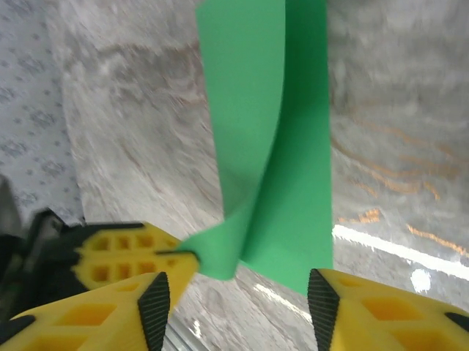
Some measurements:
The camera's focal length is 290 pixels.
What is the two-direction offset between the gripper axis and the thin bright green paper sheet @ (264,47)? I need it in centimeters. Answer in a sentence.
To center the thin bright green paper sheet @ (264,47) on the tool axis, the gripper moves 1.6 cm right and 6.9 cm up.
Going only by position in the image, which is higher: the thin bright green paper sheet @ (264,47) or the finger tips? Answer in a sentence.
In the image, the thin bright green paper sheet @ (264,47) appears higher than the finger tips.
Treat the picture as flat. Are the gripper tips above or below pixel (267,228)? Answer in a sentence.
The gripper tips appear below pixel (267,228) in the picture.
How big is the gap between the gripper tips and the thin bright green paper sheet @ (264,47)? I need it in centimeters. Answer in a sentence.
The straight-line distance between the gripper tips and the thin bright green paper sheet @ (264,47) is 13.2 cm.
